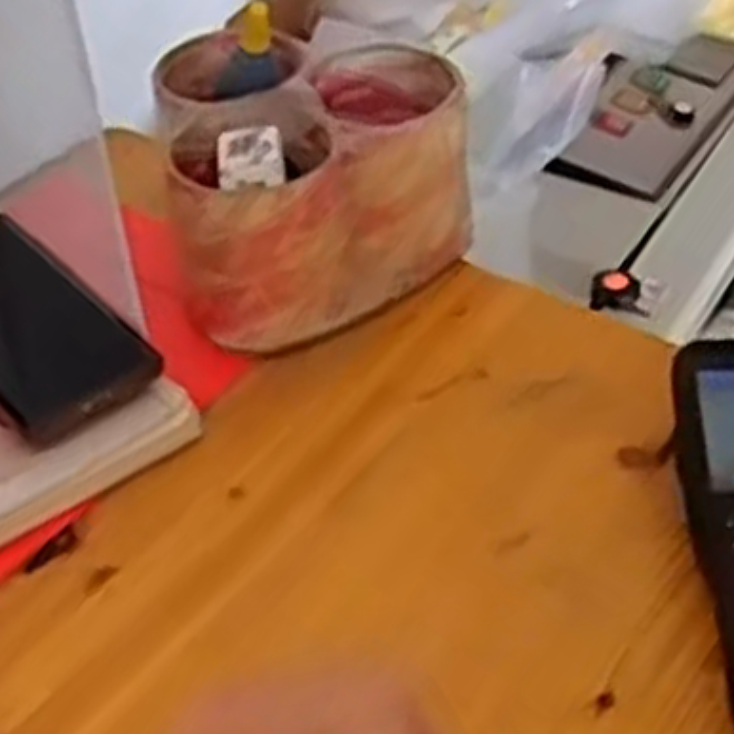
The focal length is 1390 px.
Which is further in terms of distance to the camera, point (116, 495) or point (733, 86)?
point (733, 86)

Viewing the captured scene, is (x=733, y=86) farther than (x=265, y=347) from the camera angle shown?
Yes

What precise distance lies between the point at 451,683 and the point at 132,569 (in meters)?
0.14

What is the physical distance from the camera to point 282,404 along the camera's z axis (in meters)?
0.64

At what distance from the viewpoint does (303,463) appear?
0.61 meters

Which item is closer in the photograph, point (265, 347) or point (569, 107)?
point (265, 347)

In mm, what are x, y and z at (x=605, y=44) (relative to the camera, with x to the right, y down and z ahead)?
(208, -283, 1226)

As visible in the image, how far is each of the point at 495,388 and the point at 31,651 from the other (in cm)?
24.0

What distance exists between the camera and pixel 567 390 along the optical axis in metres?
0.64

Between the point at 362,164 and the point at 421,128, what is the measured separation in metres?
0.03

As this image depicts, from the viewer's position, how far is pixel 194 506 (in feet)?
1.95

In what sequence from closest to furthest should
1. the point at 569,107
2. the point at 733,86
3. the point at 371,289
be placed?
the point at 371,289 → the point at 569,107 → the point at 733,86

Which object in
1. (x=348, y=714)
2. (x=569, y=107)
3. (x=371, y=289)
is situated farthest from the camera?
(x=569, y=107)

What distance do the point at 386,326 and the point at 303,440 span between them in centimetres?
9.3

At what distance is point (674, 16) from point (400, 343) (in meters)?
0.69

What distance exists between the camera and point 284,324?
0.66 m

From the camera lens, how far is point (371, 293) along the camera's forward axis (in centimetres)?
70.0

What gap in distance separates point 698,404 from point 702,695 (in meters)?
0.12

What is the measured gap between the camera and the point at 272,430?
62.8 centimetres

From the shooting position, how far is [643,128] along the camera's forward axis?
121.5 cm

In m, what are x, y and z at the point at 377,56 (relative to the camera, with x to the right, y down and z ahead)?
(0.005, -0.160, 0.712)

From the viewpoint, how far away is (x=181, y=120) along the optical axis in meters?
0.66

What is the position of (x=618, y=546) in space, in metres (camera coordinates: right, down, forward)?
(0.103, 0.073, 0.582)
